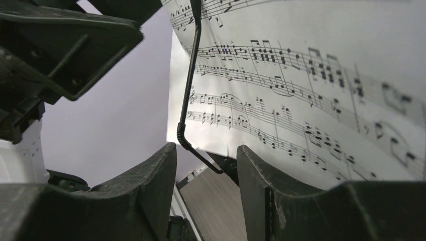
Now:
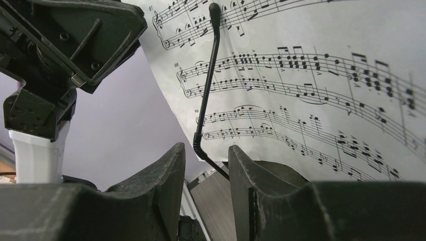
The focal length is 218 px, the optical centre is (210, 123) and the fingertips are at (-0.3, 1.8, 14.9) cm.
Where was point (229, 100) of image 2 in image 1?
[215, 87]
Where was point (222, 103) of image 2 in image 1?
[209, 89]
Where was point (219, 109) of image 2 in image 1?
[206, 95]
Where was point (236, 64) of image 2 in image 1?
[219, 53]
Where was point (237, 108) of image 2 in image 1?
[223, 95]
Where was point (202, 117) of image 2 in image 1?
[186, 106]
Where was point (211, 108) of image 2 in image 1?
[199, 94]
